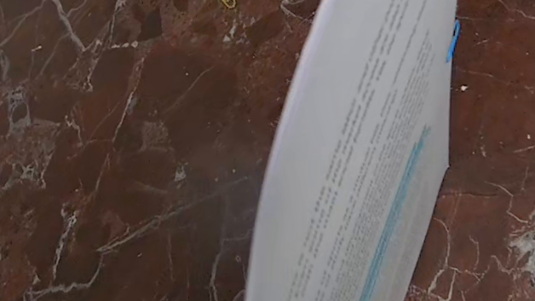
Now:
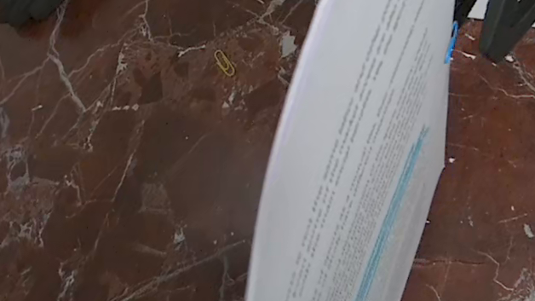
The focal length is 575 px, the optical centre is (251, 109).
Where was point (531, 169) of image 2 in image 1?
out of view
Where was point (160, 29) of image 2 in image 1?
out of view
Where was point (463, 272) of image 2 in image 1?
[474, 205]
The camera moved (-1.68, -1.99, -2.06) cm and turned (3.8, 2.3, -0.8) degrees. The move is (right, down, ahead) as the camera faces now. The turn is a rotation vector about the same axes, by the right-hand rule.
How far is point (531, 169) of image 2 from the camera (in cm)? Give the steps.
Same point in image 1: out of view, so can't triangulate
Depth by eye: about 38.8 cm
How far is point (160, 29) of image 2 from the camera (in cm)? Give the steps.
Same point in image 1: out of view, so can't triangulate
Depth by eye: about 53.5 cm
